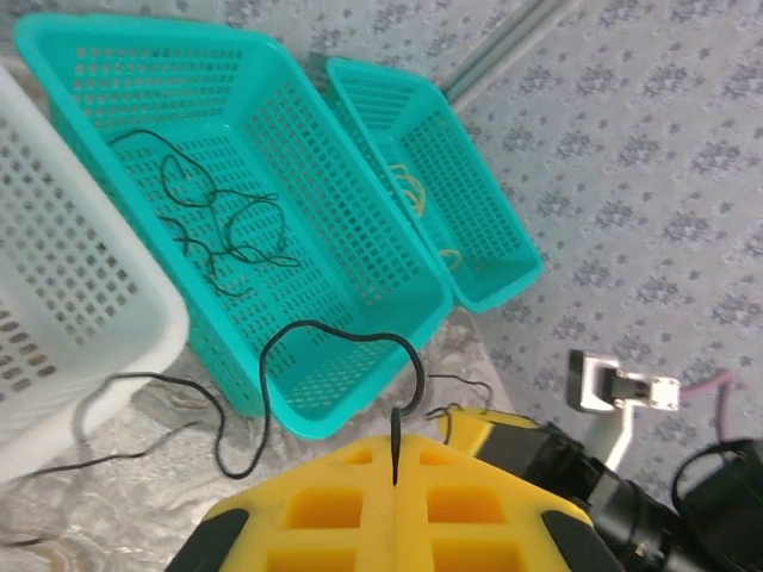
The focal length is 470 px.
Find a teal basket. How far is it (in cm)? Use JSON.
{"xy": [409, 136], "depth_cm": 76.1}
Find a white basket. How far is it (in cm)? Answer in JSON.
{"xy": [91, 310], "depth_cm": 30.5}
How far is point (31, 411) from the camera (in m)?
0.279
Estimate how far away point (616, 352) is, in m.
0.645
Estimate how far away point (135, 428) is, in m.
0.337
